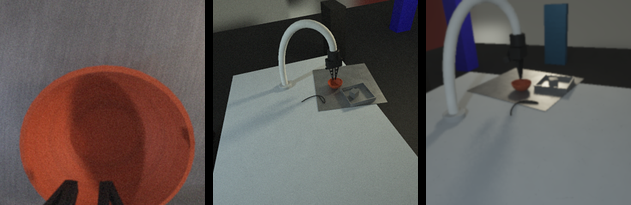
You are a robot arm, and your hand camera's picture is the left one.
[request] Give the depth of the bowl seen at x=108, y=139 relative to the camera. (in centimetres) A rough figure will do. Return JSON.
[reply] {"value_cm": 14}
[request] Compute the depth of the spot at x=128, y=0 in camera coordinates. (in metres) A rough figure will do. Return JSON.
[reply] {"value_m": 0.13}
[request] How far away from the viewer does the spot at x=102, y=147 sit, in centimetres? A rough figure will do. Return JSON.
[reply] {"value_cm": 15}
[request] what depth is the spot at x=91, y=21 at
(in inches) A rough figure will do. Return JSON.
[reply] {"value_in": 5}
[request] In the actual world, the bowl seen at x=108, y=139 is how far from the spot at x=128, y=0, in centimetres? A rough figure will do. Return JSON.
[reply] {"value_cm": 10}
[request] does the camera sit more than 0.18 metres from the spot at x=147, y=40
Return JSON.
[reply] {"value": false}
